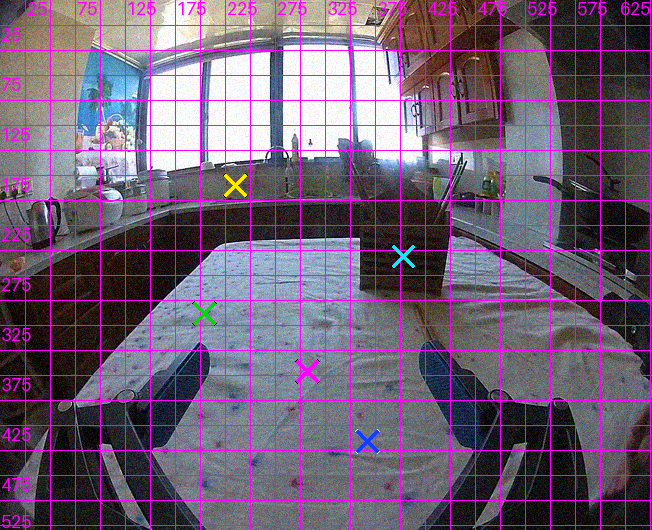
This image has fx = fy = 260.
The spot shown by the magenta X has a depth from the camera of 23.9cm.
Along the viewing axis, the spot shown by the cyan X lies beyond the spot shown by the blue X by 23.5cm.
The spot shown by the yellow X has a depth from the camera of 187.1cm.
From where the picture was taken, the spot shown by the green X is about 33.5cm away.
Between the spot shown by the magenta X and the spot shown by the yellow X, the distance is 191.6cm.
